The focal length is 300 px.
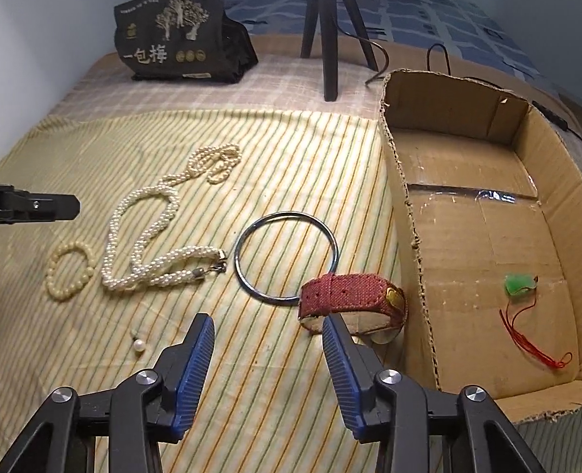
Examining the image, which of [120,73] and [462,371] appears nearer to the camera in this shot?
[462,371]

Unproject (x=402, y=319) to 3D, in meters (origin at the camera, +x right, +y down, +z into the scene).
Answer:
(0.058, 0.042, 0.142)

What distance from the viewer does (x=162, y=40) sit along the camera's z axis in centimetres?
32.4

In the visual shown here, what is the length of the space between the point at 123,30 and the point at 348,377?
1.746ft

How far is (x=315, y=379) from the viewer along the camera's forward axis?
155 millimetres

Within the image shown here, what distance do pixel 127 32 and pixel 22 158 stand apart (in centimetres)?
26.7

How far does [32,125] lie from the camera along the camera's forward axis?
38.0 centimetres

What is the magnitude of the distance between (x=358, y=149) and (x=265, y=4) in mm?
738

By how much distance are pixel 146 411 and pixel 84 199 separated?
0.915ft

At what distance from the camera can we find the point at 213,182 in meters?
0.245

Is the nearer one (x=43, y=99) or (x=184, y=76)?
(x=184, y=76)

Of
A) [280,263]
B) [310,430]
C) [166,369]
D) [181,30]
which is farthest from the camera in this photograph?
[181,30]

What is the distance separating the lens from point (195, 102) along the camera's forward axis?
32.7 cm

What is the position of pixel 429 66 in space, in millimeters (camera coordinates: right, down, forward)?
(208, -249, 351)

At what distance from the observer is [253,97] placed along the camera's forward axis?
1.038 ft

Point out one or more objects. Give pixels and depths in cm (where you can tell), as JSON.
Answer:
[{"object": "cardboard box", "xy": [405, 193], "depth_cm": 14.1}, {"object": "metal bangle", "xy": [286, 256]}, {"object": "red watch", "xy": [351, 302], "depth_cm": 12.7}, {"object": "ring-light tripod", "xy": [329, 34]}, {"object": "single pearl", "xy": [139, 346], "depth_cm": 16.9}, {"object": "thick pearl necklace", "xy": [139, 242]}]

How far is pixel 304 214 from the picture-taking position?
0.214 meters

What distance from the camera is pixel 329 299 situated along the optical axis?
5.21 inches
